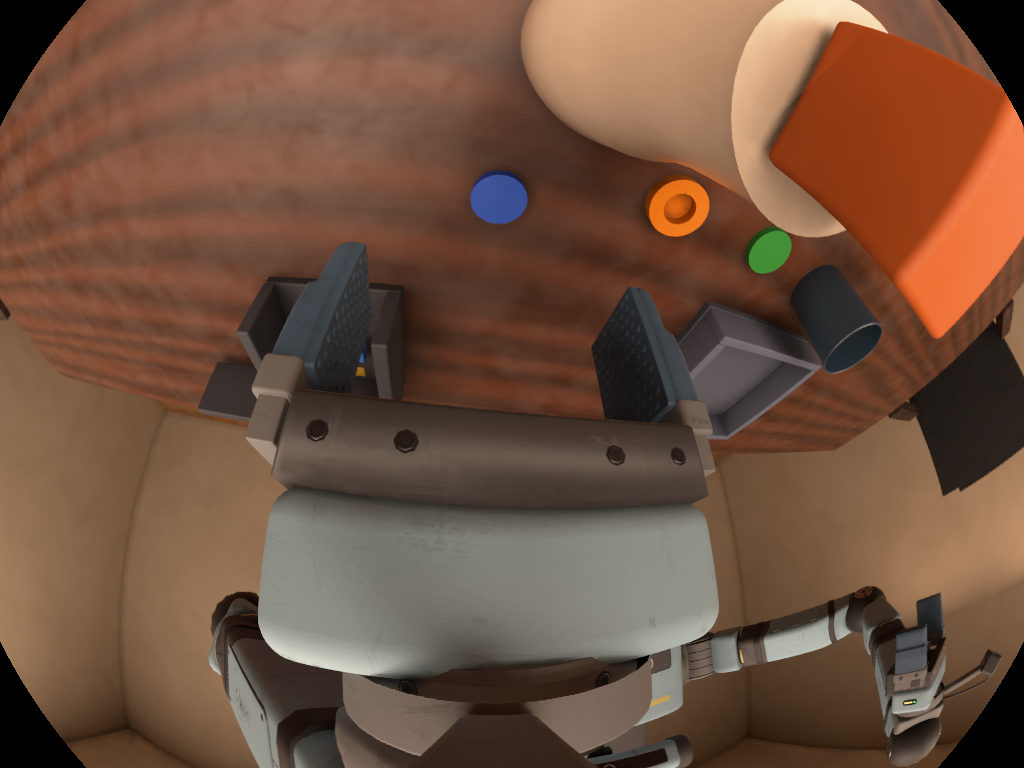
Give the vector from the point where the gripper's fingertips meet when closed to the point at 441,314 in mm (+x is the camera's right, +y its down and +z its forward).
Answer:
(-51, -25, 150)

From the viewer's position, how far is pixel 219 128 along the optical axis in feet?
0.383

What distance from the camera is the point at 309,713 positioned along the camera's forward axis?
0.062 metres

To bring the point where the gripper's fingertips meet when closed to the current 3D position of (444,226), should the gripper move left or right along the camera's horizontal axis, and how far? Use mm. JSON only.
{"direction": "left", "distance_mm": 38}

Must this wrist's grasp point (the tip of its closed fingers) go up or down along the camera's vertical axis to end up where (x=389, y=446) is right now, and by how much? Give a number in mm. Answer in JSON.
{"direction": "down", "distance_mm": 44}

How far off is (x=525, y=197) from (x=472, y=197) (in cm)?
3.2

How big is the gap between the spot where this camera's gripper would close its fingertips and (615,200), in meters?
0.130

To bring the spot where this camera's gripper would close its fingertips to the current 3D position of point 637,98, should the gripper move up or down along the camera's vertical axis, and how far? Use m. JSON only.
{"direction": "up", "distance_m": 0.041}

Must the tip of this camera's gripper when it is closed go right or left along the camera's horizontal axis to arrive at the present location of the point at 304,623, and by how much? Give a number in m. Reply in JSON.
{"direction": "left", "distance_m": 0.026}

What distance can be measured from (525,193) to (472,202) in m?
0.032

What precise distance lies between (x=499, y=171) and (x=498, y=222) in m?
0.034

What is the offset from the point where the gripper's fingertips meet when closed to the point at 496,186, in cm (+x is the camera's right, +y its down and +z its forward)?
(-0.2, -8.3, 5.1)

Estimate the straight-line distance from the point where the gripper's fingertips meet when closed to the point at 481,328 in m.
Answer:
0.168

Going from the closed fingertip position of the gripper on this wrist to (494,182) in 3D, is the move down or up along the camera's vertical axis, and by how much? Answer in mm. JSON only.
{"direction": "up", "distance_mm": 84}

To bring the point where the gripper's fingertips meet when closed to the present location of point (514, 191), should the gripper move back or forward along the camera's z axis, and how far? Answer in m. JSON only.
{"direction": "forward", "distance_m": 0.054}

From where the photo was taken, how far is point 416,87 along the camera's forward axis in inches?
5.10

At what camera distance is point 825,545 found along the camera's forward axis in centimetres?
158.5

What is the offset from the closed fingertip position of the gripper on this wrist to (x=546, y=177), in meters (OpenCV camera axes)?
(0.027, -0.092, 0.054)

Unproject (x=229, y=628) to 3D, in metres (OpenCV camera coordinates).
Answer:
(-0.194, 0.168, 0.137)

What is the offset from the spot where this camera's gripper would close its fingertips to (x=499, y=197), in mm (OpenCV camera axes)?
(-1, -79, 58)
